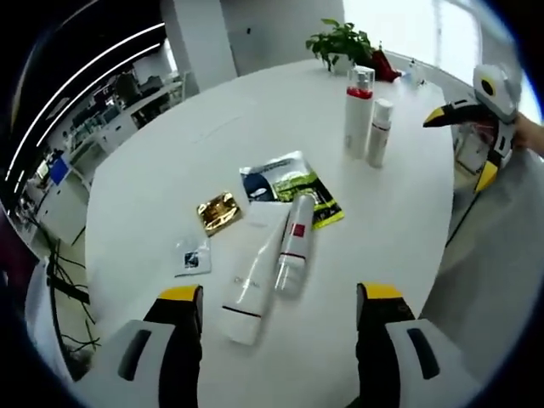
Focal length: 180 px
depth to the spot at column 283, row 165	12.4 in
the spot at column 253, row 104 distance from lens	21.2 in
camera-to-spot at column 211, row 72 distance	82.3 in
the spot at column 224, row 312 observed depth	6.2 in
